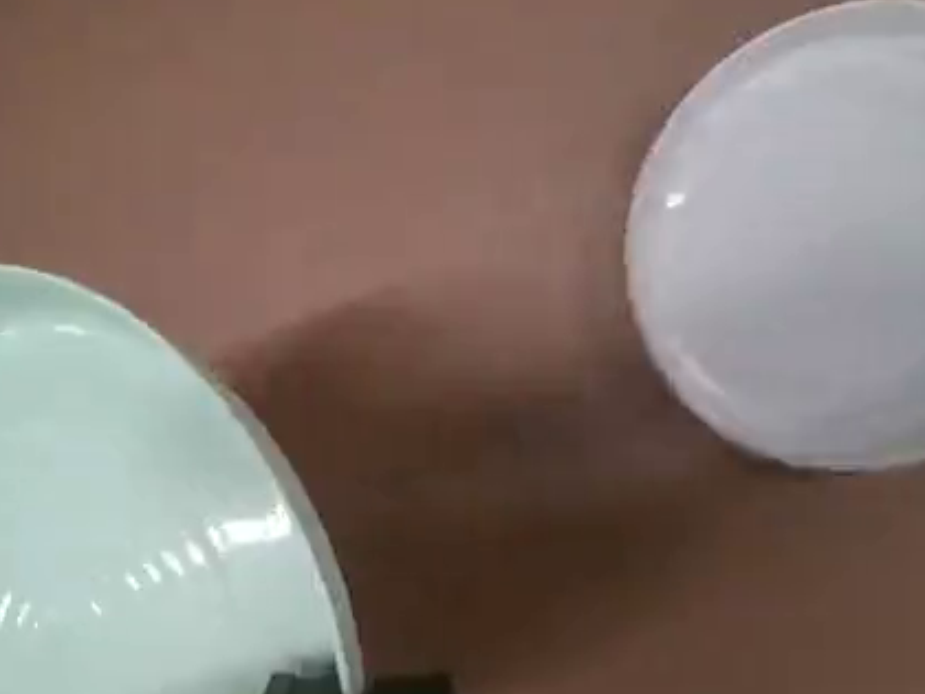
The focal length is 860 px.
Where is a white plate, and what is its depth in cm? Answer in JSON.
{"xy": [871, 236], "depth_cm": 34.9}
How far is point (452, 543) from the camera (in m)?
0.399
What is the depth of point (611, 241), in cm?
36.7
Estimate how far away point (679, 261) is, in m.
0.360
